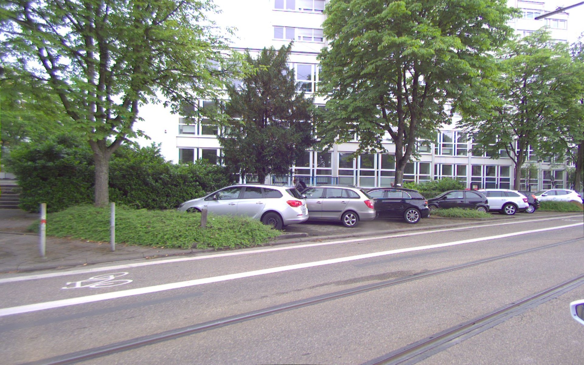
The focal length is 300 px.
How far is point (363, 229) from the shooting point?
10461 mm

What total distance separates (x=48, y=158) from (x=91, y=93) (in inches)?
199

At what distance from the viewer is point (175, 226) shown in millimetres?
7467

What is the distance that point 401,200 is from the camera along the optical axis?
12.6 metres

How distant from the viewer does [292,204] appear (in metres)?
9.49

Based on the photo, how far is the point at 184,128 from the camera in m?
23.9

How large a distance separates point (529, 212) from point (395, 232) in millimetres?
13212

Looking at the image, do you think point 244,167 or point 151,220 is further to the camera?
point 244,167

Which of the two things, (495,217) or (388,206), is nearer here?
(388,206)

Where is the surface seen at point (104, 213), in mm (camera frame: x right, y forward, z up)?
(-5077, 8014, -734)

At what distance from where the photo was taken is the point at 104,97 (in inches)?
384

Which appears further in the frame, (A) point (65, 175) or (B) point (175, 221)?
(A) point (65, 175)

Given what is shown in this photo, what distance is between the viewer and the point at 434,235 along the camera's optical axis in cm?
901

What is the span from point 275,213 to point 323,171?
19.3 metres

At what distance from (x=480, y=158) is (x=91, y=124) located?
3898 centimetres

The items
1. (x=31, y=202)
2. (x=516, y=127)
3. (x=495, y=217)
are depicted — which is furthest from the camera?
(x=516, y=127)

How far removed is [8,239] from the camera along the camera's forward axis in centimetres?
707

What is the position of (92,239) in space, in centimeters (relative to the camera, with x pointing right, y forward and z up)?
(-491, 730, -128)

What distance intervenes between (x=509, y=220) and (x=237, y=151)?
12.9m

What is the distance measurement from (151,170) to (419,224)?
11433mm

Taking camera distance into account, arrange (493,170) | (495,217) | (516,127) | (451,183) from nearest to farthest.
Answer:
(495,217) → (516,127) → (451,183) → (493,170)

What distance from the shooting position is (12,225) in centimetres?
880

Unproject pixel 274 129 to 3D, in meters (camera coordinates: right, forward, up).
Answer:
(-0.96, 14.41, 2.54)
